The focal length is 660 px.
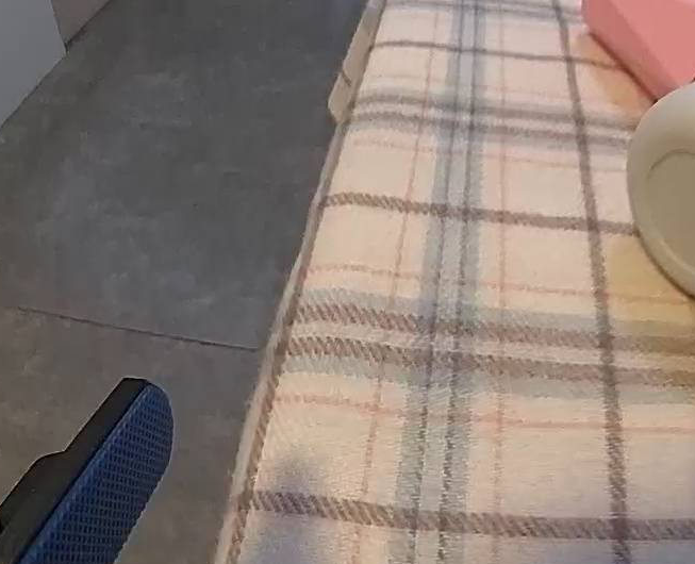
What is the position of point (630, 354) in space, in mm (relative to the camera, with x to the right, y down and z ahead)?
(80, 22, 175)

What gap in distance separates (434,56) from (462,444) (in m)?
0.181

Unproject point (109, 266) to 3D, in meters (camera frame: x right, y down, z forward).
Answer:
(-0.346, -0.015, 0.906)

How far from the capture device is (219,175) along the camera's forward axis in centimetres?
102.3

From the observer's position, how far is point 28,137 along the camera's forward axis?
111.8 cm

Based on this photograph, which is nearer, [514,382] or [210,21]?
[514,382]

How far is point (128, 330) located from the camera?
0.833m

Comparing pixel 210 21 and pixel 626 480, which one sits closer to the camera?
pixel 626 480

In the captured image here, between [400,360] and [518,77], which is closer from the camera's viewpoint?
[400,360]

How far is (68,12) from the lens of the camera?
1330mm

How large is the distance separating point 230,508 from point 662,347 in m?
0.128

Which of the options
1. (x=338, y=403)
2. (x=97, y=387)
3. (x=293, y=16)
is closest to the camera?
(x=338, y=403)

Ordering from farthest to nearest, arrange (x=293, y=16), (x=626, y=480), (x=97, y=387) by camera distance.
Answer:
(x=293, y=16)
(x=97, y=387)
(x=626, y=480)

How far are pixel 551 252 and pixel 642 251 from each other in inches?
1.23

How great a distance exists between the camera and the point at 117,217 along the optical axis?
3.191 ft

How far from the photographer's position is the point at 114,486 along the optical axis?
94 mm

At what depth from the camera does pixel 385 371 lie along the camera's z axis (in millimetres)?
177

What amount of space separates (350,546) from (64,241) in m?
0.916

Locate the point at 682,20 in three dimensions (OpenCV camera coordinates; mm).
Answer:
(124, -96, 206)

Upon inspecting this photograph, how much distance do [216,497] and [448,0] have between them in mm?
563

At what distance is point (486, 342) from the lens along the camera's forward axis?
18.1 centimetres

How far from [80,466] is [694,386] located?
156mm

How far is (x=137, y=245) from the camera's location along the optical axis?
36.67 inches
